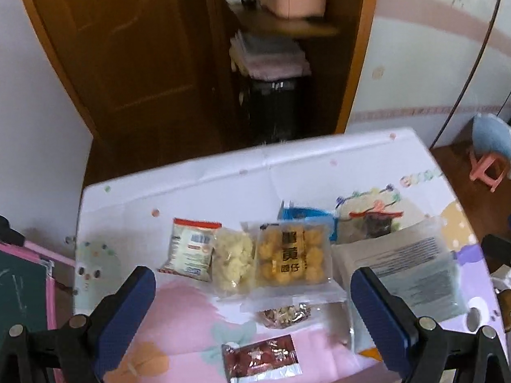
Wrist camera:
A gripper closing on the pale chips bag at (233,261) needs an opening of about 0.05m.
Of the cartoon cloth at (178,336) and the printed label at (414,271), the one with the larger depth is the cartoon cloth.
The camera depth at the red-brown sachet at (261,361) is 0.24m.
From the viewpoint of this photo, the yellow pastry pack at (292,254) is 0.26m away.
